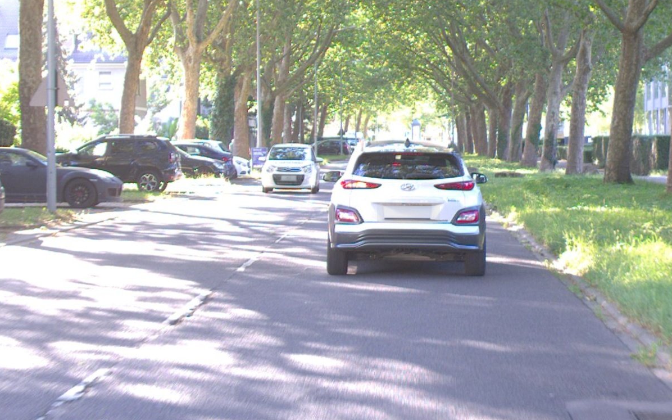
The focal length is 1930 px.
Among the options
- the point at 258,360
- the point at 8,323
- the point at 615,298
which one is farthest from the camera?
the point at 615,298

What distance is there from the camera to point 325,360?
13930 mm

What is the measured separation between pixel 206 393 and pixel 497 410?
73.3 inches

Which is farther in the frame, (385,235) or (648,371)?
(385,235)

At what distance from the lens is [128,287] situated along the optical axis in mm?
20073

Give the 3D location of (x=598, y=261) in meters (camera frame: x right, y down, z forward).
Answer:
(3.13, 0.61, 22.87)

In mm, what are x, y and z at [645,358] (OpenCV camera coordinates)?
(2335, 1113, 14509)

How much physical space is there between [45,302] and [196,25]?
61.2 metres

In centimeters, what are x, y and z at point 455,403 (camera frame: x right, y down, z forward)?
(73, 117, 1172)

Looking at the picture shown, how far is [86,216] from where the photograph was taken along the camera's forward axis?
35697 millimetres

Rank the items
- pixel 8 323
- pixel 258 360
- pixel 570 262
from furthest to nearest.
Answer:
pixel 570 262
pixel 8 323
pixel 258 360

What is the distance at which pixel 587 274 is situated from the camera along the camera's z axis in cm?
2261

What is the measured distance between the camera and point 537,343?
1527 centimetres

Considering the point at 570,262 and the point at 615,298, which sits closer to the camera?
the point at 615,298

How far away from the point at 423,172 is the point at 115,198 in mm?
21701

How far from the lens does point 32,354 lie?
14195 millimetres

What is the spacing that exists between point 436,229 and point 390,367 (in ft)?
24.0

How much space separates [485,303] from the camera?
740 inches

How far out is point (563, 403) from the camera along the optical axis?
11818mm

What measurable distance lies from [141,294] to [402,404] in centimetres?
813

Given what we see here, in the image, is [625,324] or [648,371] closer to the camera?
[648,371]

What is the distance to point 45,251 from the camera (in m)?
26.7

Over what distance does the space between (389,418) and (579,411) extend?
123cm
